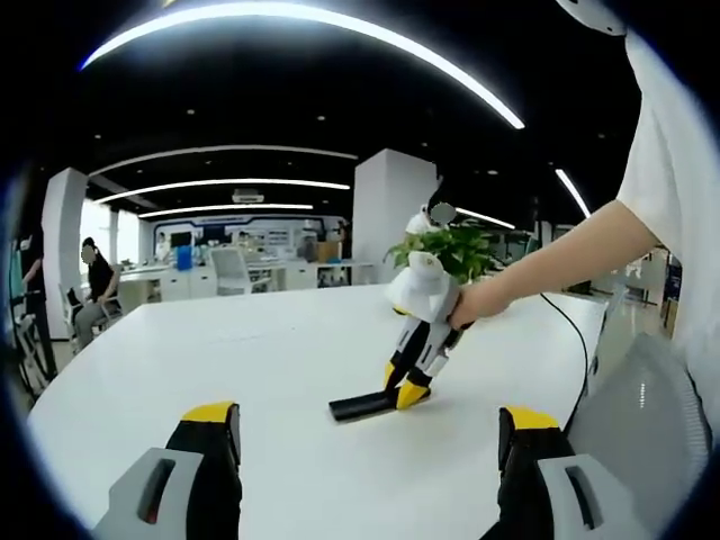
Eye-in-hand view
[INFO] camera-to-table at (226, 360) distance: 40.1 centimeters.
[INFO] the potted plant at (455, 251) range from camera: 70.2 centimeters.
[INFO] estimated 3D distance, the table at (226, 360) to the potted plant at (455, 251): 68.1 centimeters.
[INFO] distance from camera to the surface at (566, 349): 43.6 centimeters.
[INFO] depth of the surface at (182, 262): 243.4 centimeters.
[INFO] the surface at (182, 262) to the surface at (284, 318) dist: 290.5 centimeters.
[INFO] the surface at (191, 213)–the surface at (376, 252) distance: 417.5 centimeters.
